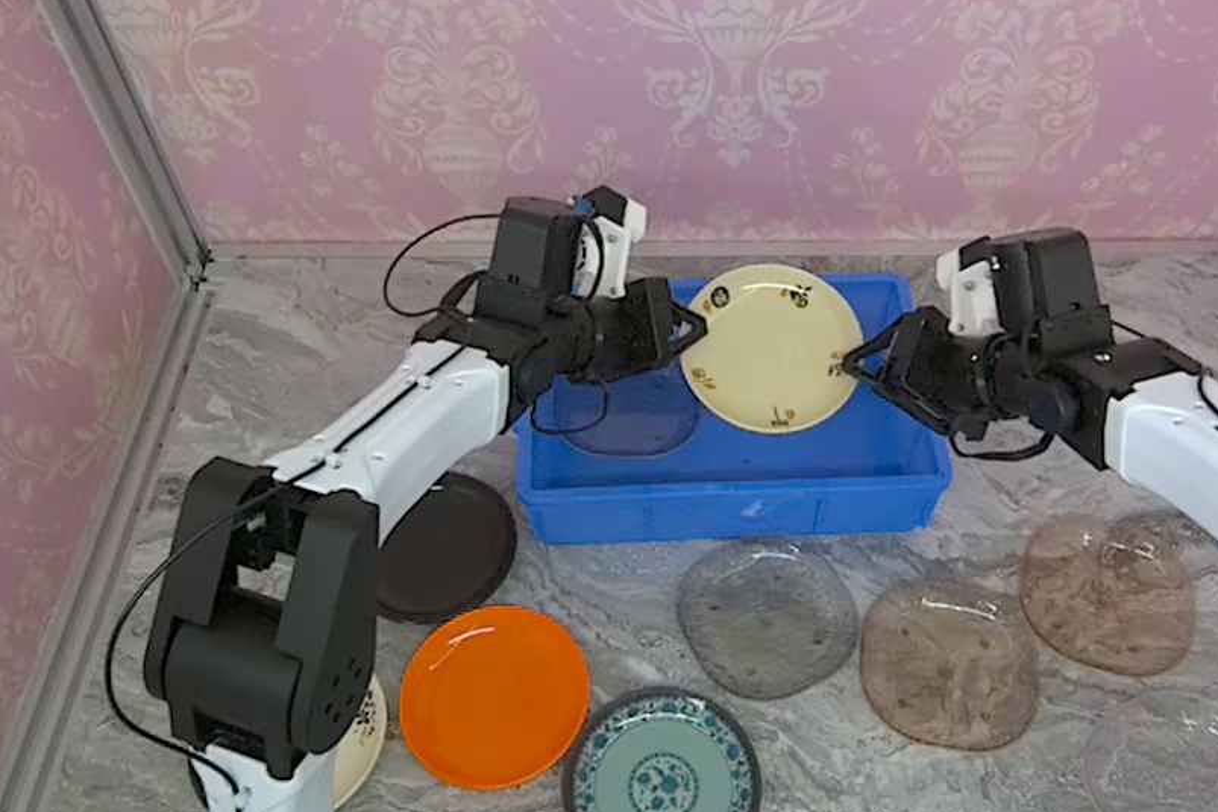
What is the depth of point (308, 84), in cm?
110.6
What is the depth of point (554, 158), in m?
1.179
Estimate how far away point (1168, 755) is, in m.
0.885
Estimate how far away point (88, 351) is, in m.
1.079
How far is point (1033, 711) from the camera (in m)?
0.896
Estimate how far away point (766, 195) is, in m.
1.214
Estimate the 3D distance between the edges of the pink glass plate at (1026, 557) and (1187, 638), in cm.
14.3
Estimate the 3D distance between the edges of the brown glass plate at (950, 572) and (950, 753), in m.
0.153
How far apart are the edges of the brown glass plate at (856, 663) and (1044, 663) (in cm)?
15.4
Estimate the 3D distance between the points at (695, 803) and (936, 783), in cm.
18.8
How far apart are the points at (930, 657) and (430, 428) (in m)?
0.511
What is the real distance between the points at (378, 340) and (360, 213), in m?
0.168
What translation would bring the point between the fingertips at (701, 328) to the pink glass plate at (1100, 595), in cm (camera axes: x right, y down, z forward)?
34.6, 23.0, 3.4
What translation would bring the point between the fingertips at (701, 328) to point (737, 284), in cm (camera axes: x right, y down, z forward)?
3.1, -3.7, 0.8
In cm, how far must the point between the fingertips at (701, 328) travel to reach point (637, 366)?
10.8
